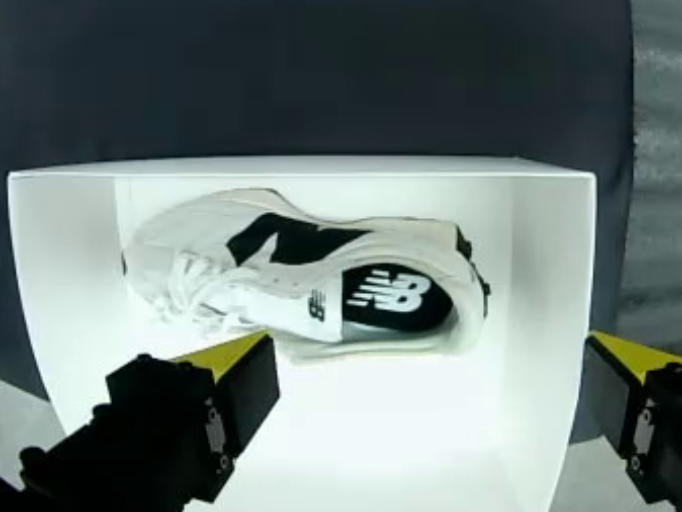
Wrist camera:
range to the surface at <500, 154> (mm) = 325
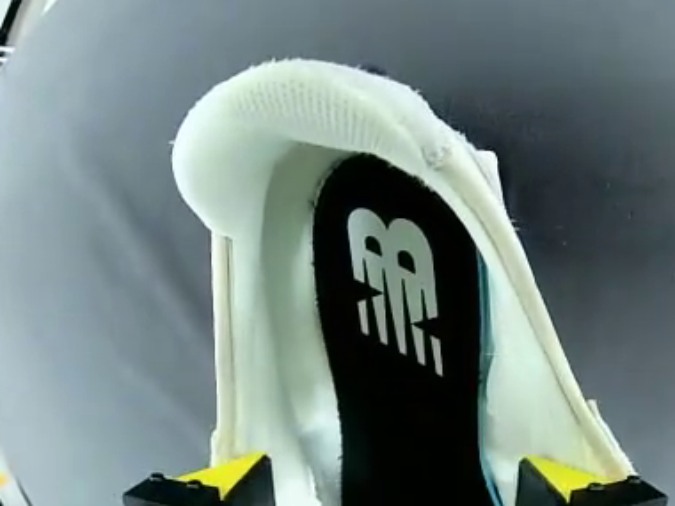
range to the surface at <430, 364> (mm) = 121
